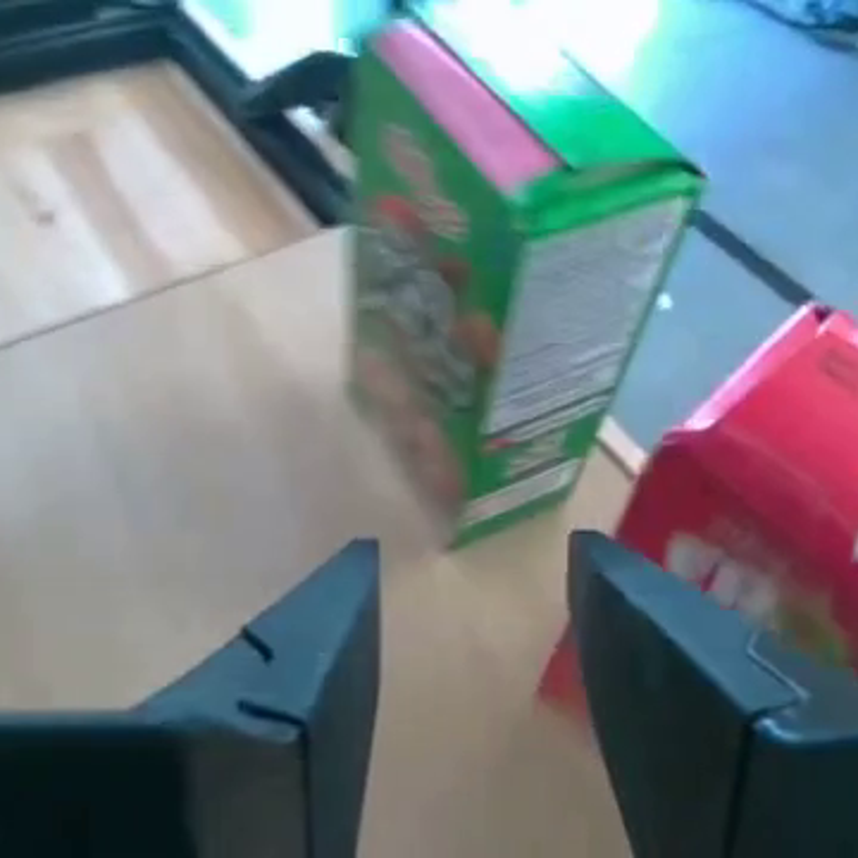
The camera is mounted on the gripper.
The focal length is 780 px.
Question: I'm about to grab the box at (525, 199). How wide is it? Reply in plain English.
Answer: The box at (525, 199): about 71 mm.

